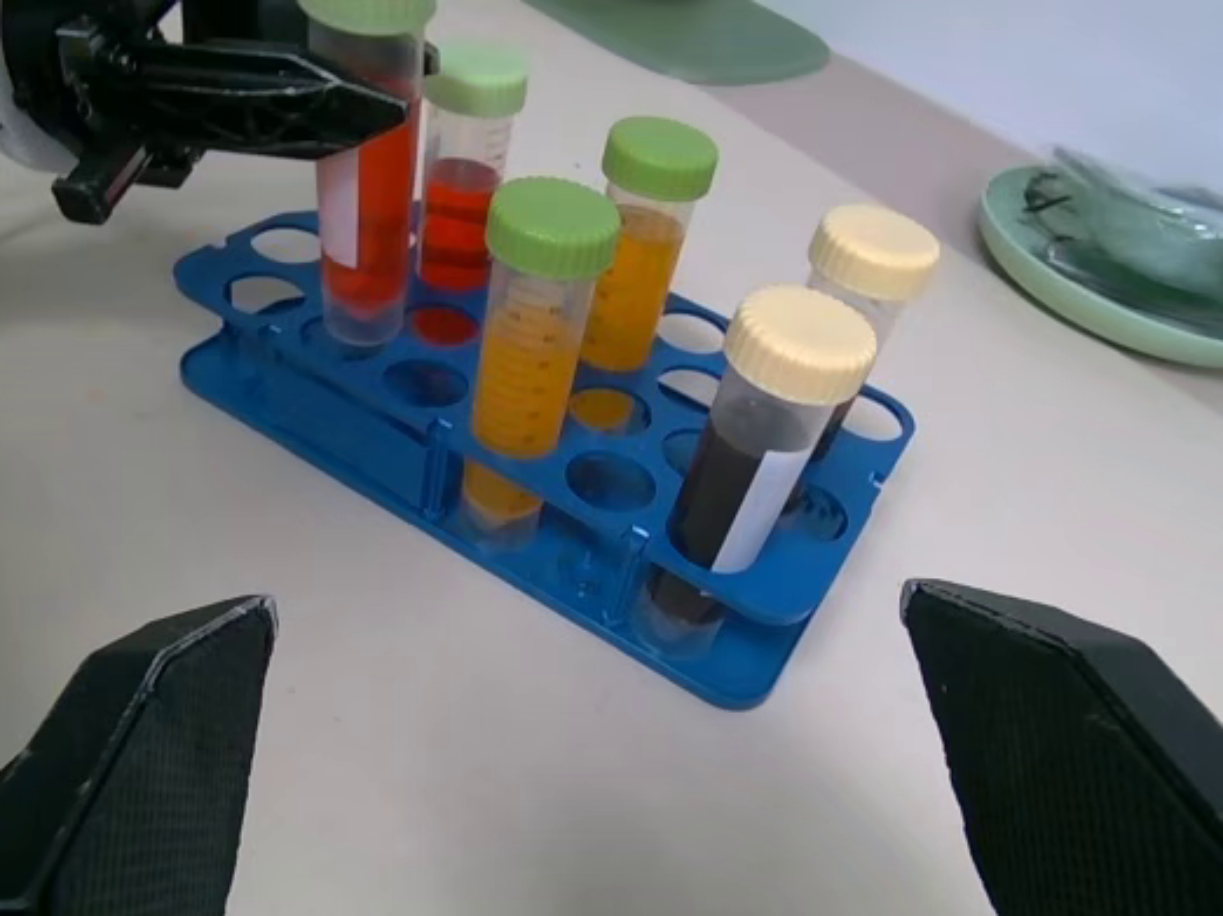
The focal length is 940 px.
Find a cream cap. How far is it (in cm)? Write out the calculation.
Location: (797, 340)
Opposite edges: (736, 313), (864, 377)
Span in the image = sqrt((864 - 736)**2 + (377 - 313)**2) = 143 px
Physical span ~ 3.3 cm
Depth = focal length * physical span / span in the image = 940 * 3.3 / 143 = 21.7 cm
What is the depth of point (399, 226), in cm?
28.6
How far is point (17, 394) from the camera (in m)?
0.328
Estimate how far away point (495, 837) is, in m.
0.244
